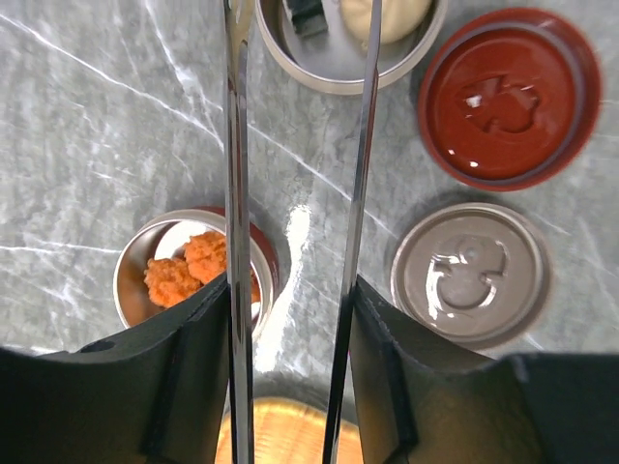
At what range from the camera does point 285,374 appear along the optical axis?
33.0 cm

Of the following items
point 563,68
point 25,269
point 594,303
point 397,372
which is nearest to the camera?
point 397,372

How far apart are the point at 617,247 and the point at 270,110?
0.279 metres

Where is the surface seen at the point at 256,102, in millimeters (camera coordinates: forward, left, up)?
(287, 39, 100)

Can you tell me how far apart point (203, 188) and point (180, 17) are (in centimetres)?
12.9

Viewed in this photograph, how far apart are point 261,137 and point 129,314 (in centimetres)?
16.5

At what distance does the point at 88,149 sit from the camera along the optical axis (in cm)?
31.0

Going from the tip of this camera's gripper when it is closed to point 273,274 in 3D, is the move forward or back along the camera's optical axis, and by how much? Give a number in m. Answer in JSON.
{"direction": "forward", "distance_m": 0.127}

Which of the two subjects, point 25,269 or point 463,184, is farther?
point 25,269

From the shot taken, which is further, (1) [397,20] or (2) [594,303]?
(2) [594,303]

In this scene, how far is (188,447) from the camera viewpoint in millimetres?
86

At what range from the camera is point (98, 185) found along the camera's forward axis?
31.5cm

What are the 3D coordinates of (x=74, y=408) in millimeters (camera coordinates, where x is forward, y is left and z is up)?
(50, 31, -23)

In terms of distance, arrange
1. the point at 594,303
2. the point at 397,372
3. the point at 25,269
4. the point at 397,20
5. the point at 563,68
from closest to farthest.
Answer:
the point at 397,372 < the point at 397,20 < the point at 563,68 < the point at 594,303 < the point at 25,269

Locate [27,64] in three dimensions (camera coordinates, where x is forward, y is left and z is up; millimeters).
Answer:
(301, 226, 137)

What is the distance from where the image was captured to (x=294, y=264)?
1.015 ft

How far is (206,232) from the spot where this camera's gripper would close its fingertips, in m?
0.143

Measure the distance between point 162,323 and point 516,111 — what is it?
0.271 meters

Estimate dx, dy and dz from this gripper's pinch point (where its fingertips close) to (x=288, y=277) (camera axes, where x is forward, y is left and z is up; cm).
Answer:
(16.3, 1.0, -1.8)

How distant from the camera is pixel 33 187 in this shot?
1.057 feet

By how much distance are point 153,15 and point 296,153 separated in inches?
5.88

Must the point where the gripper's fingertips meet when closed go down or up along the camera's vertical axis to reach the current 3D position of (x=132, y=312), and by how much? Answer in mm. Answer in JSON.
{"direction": "down", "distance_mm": 40}

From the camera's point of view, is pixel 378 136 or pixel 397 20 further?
pixel 378 136

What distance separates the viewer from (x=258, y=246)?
26.7cm

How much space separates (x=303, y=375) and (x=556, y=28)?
1.043ft

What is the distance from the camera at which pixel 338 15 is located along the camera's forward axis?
26.0cm

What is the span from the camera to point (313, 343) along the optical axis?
32.1 centimetres
